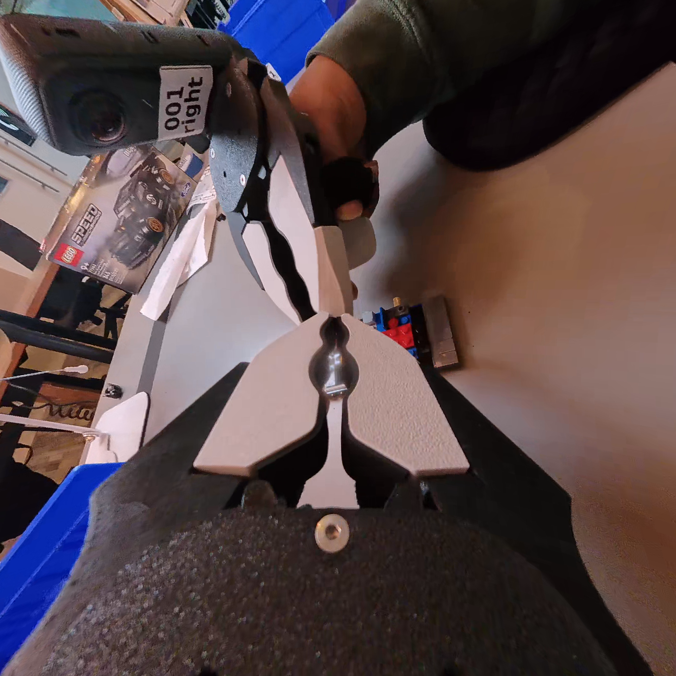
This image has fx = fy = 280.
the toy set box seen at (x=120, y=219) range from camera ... 20.4 inches
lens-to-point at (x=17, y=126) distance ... 153.2 inches
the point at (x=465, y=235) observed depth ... 7.9 inches
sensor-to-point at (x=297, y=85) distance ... 6.5 inches
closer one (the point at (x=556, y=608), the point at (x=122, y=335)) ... the point at (x=556, y=608)
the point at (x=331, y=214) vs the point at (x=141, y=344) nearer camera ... the point at (x=331, y=214)
